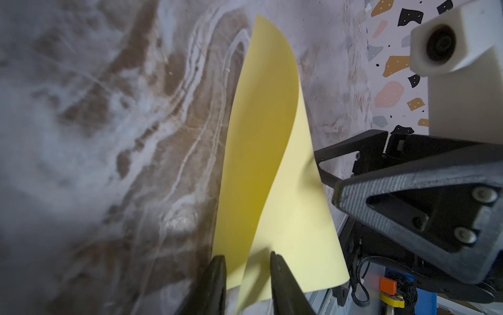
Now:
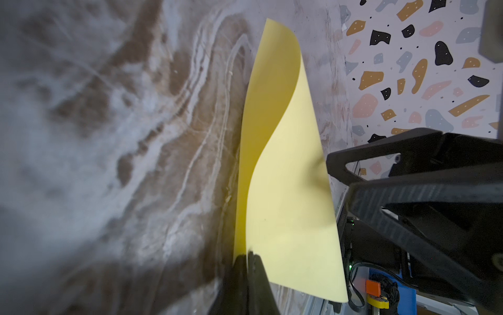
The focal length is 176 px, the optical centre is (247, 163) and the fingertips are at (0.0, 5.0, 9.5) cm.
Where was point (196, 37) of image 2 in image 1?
[192, 38]
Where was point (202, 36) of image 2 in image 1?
[197, 36]
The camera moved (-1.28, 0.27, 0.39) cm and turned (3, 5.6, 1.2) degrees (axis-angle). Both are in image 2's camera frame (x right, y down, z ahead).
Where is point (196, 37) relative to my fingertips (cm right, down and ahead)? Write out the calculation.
Same point in image 1: (192, 38)
Lens distortion: small
Without the rotation = (192, 38) rotated by (-3, -5.6, -1.2) degrees = (172, 49)
Parallax in x = 172 - 196 = -24 px
Pixels from centre = 172 - 247 = -75 px
Depth = (focal length * move right - pixels from centre * move ahead) / parallax = (176 * (-1.28) - (-75) * 0.39) / (-24) = (-225.28 - (-29.25)) / (-24) = -196.03 / (-24) = 8.2 cm
Right of the camera ≈ -2.4 cm
Down from the camera ≈ -5.4 cm
From the fingertips = (right, down, depth) - fingertips = (-2.4, -5.4, 8.2) - (0.0, 5.0, 9.5) = (-2.4, -10.4, -1.3) cm
Between the fingers? no
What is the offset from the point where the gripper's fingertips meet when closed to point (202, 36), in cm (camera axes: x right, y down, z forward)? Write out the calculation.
Same point in image 1: (197, 36)
Lens distortion: small
Without the rotation = (197, 36) rotated by (-3, -5.6, -1.2) degrees = (177, 47)
Parallax in x = 177 - 202 = -25 px
Pixels from centre = 177 - 247 = -70 px
Depth = (focal length * move right - pixels from centre * move ahead) / parallax = (176 * (-1.28) - (-70) * 0.39) / (-25) = (-225.28 - (-27.3)) / (-25) = -197.98 / (-25) = 7.9 cm
Right of the camera ≈ -2.0 cm
Down from the camera ≈ -5.3 cm
From the fingertips = (right, down, depth) - fingertips = (-2.0, -5.3, 7.9) - (0.0, 5.0, 9.5) = (-2.0, -10.3, -1.6) cm
Between the fingers? no
